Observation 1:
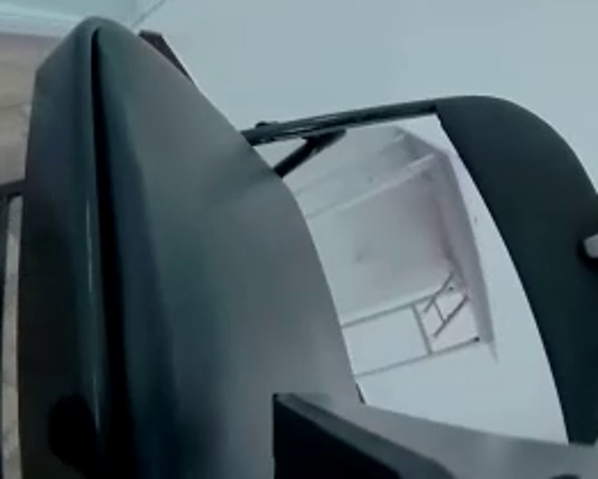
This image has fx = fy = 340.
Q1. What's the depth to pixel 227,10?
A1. 1.3 m

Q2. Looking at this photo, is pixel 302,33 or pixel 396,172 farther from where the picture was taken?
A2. pixel 302,33

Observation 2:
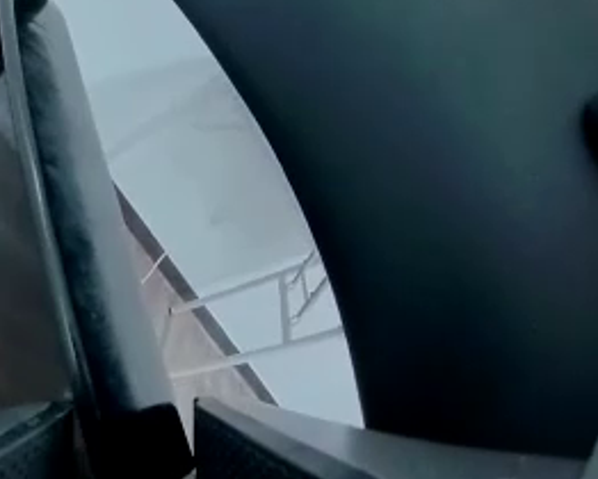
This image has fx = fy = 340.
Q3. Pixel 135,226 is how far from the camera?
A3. 1.4 m

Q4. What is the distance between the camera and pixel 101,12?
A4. 0.9 m

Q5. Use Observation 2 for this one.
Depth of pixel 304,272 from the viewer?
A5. 1.3 m

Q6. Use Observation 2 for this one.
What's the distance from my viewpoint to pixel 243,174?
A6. 1.2 m

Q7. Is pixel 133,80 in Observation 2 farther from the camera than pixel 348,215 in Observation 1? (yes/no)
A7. no

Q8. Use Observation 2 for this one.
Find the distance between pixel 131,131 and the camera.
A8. 1.2 m

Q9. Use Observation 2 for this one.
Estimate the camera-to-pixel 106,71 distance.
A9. 1.0 m

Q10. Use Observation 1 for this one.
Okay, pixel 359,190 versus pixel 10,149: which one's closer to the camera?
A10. pixel 10,149

